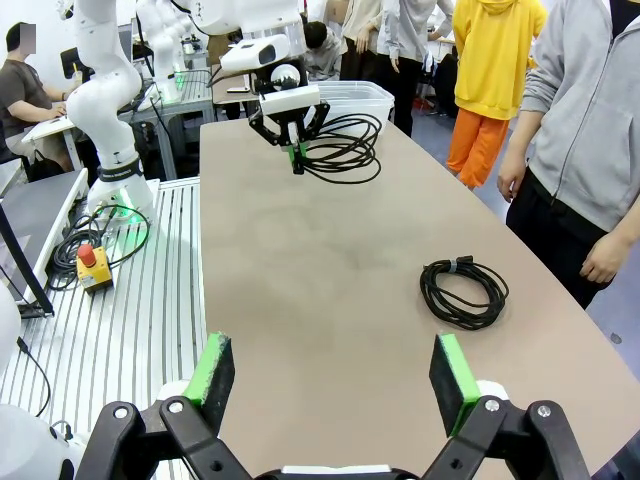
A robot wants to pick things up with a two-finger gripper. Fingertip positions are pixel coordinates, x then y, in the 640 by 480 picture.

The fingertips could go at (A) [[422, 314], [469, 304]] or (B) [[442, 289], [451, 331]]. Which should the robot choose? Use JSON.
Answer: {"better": "B", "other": "slips"}

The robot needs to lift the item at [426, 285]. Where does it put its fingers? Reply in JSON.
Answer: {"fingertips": [[470, 287], [488, 262]]}

